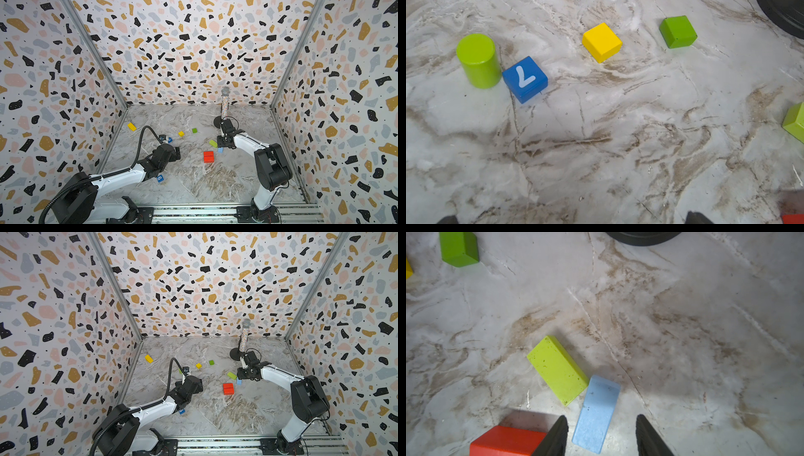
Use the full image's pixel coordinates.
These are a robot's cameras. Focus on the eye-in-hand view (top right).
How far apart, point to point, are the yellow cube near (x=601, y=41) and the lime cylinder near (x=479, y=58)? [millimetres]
~118 millimetres
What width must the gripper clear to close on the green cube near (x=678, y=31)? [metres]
~0.034 metres
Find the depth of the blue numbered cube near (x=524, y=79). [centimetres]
~20.2 centimetres
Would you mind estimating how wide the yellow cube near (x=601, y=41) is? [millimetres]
~32 millimetres
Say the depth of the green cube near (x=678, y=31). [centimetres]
~25.1 centimetres
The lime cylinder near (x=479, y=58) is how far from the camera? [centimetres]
~18.0 centimetres
